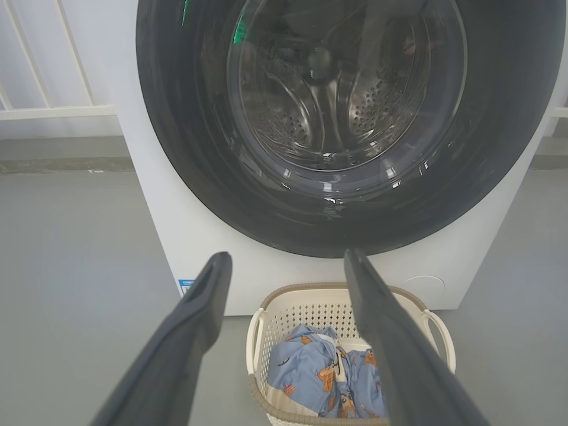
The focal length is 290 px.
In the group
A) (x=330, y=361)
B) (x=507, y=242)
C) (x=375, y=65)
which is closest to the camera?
(x=375, y=65)

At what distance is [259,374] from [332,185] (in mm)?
302

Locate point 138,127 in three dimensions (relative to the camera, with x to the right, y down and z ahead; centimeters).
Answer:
(-19.3, -11.3, 38.9)

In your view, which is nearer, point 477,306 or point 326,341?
point 326,341

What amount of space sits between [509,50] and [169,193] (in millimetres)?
471

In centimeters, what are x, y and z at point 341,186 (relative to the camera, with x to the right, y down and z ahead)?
(9.2, -4.2, 46.3)

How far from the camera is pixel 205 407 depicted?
48.9cm

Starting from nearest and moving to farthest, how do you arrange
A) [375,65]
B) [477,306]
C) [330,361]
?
[375,65] < [330,361] < [477,306]

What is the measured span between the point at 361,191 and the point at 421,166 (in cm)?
9.5

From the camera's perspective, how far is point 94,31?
314 millimetres

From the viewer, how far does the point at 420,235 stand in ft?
1.430

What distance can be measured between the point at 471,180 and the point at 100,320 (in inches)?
29.33

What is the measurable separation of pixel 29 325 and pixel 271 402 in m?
0.560

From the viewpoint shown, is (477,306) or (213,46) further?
(477,306)

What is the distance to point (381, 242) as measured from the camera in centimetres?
44.8

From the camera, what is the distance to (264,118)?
0.418 meters

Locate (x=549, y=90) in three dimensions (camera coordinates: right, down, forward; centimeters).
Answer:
(30.4, -14.1, 30.9)

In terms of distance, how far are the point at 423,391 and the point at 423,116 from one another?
41.9cm

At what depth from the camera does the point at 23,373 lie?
0.540 m

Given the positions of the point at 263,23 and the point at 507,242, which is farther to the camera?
the point at 507,242

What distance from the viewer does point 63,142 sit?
1.259 metres

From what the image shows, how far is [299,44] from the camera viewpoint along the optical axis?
1.208 feet

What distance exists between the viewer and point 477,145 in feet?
1.195
